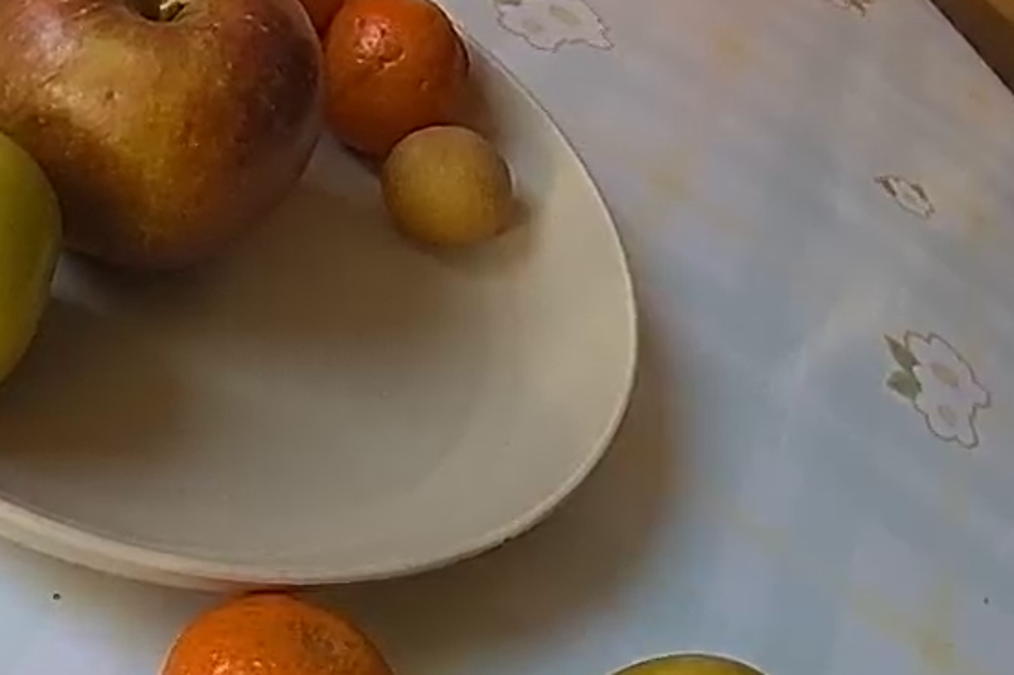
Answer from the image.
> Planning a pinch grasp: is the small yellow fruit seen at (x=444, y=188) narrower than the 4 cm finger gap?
Yes.
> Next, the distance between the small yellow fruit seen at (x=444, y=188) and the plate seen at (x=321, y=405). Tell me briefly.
Around 6 cm, point to point.
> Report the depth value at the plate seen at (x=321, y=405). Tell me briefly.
Depth: 27 cm.
